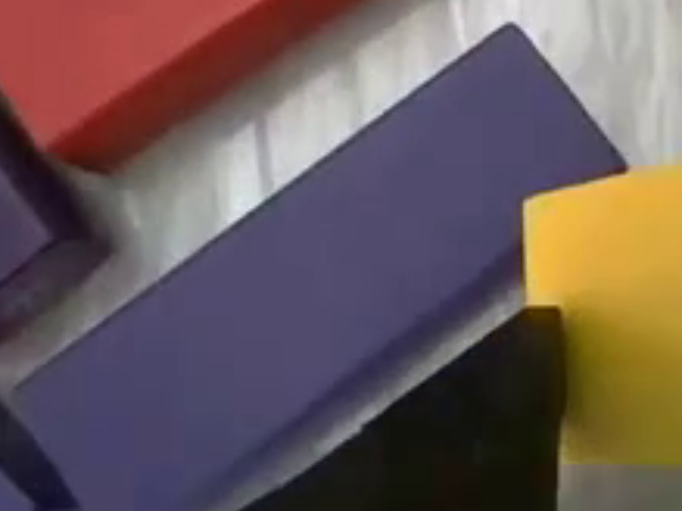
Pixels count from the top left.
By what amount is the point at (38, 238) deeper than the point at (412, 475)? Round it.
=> around 0.05 m
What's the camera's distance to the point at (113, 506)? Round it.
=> around 0.11 m
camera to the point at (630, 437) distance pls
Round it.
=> around 0.09 m
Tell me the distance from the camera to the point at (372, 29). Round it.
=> around 0.13 m
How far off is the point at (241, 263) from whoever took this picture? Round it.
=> around 0.11 m
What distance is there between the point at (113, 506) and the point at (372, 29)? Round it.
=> around 0.06 m
